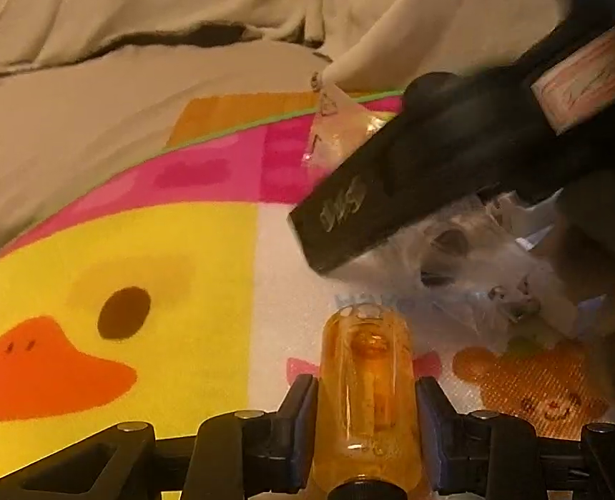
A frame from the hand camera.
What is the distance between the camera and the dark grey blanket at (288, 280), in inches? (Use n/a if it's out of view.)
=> n/a
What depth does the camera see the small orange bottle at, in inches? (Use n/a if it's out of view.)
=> 4.8 inches
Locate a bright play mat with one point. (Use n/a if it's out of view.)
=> (89, 292)
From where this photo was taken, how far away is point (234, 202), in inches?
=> 11.0 inches
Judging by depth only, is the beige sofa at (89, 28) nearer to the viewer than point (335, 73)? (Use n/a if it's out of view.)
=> no
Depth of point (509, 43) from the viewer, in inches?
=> 17.8 inches
